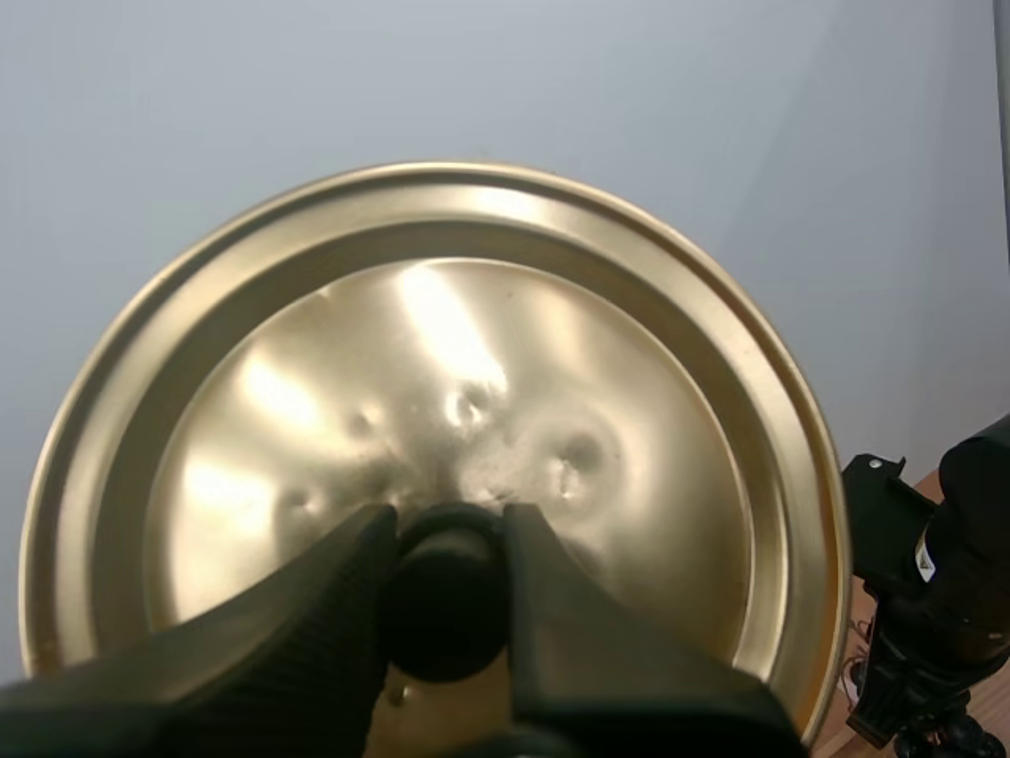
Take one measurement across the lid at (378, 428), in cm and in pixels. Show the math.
Real size ~ 16.4 cm
Opposite edges: (65, 401), (837, 469)
Size in the image = sqrt((837 - 65)**2 + (469 - 401)**2) = 775 px
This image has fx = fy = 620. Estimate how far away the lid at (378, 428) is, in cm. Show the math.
Depth = focal length * real size / size in the image = 620 * 16.4 / 775 = 13.1 cm
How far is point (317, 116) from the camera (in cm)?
35.5
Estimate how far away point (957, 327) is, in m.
0.642
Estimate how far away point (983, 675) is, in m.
0.344
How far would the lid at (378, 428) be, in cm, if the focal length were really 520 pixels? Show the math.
Depth = focal length * real size / size in the image = 520 * 16.4 / 775 = 11.0 cm
